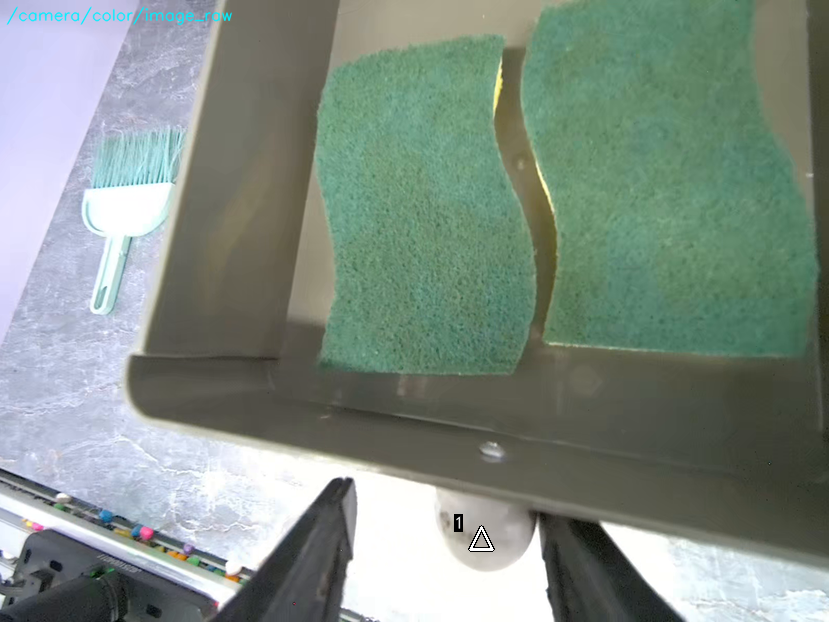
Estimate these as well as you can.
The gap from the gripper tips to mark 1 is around 1.4 cm.
